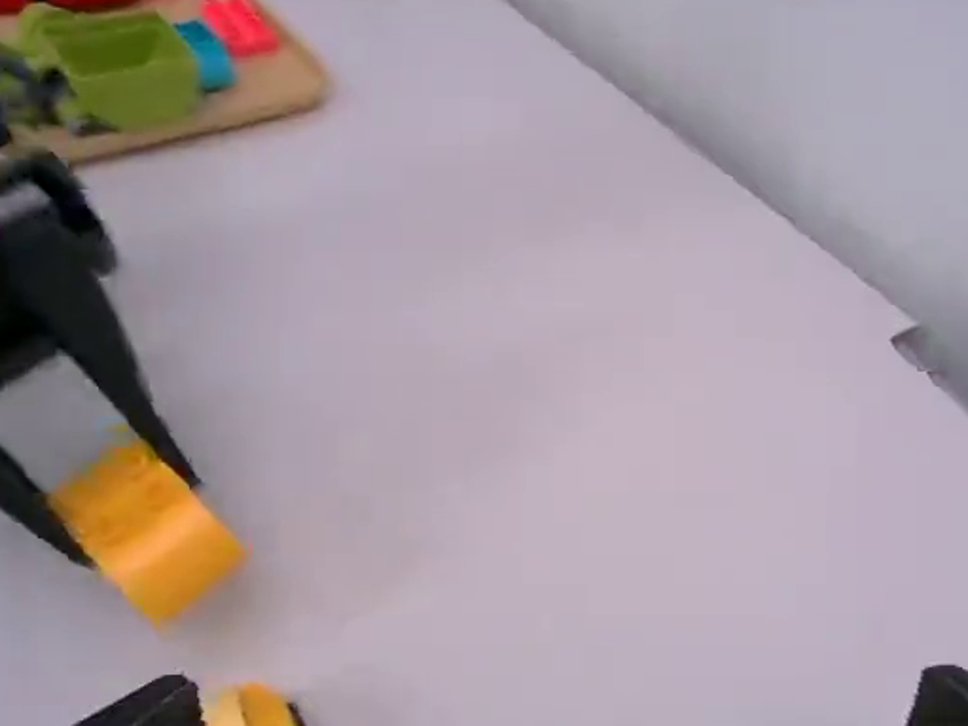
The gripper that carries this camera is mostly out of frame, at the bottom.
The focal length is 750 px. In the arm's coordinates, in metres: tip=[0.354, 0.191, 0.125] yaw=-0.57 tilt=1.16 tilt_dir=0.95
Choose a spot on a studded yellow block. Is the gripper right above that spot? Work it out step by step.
Studded yellow block: at (133, 516)
Going straight down, the gripper lands: below the image
Offset right in the image: about -0.115 m
Offset up in the image: about 0.088 m
Image right, in the arm's axes = (cos(yaw), sin(yaw)) = (cos(-0.57), sin(-0.57)) = (0.842, -0.540)
Image up, in the arm's axes = (-sin(yaw), cos(yaw)) = (0.540, 0.842)
Move = offset right * image right + offset up * image up = -0.115 * (0.842, -0.540) + 0.088 * (0.540, 0.842) = (-0.049, 0.136) m
New position = tip + move = (0.354, 0.191) + (-0.049, 0.136) = (0.305, 0.327) m
Length of the move = sqrt((-0.049)^2 + 0.136^2) = 0.145 m
Lined up (within 0.02 m)? 0.145 >= 0.02, so no
